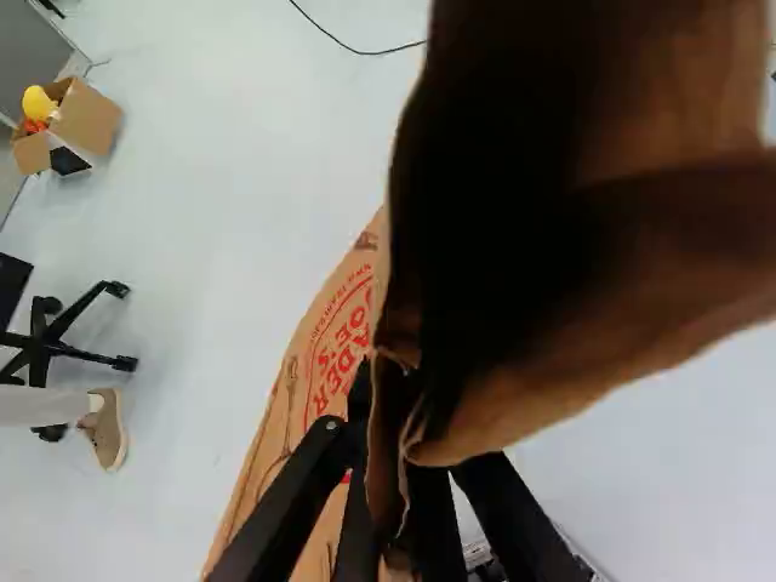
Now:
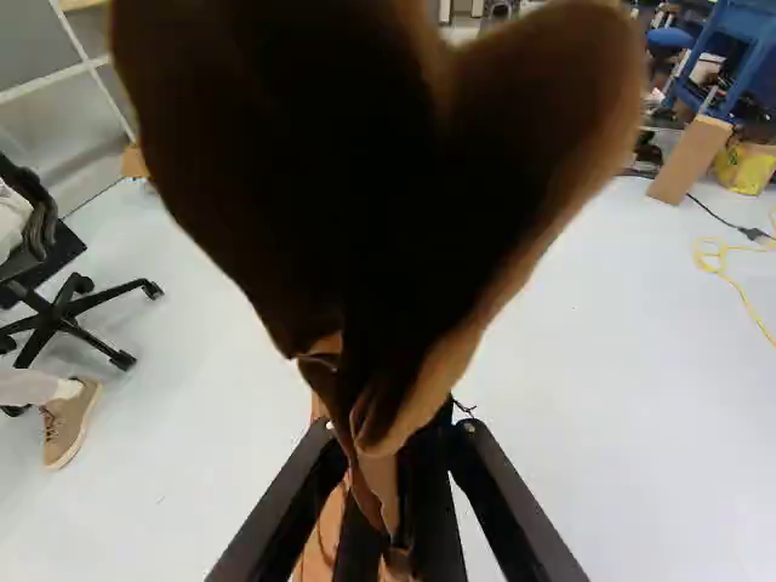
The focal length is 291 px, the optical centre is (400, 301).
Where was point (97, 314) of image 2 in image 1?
[79, 329]
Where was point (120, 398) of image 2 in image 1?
[140, 396]
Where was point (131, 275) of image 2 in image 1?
[90, 282]
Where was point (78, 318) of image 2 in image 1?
[63, 339]
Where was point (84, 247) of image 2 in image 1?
[30, 267]
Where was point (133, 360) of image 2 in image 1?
[135, 360]
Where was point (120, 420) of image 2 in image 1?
[150, 414]
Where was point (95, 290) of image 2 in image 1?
[64, 306]
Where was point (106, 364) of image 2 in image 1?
[111, 372]
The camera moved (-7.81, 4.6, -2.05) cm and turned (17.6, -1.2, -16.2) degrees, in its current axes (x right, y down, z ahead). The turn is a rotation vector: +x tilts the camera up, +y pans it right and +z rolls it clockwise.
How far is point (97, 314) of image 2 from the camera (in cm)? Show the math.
Same point in image 1: (79, 329)
Lens distortion: too large to triangulate
Depth ≈ 121.1 cm
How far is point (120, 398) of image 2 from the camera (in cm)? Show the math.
Same point in image 1: (140, 396)
Lens distortion: small
Corrected for the turn = (140, 396) rotated by (-17.6, 1.2, 16.2) degrees = (91, 415)
Parallax in x = 91 - 120 = -29 px
Pixels from centre = 91 - 400 = -309 px
Depth = (focal length · move right - pixels from centre · move ahead) / parallax = (291 · (-7.81) - (-309) · (-2.05)) / (-29) = (-2272.71 - 633.45) / (-29) = -2906.16 / (-29) = 100.2 cm
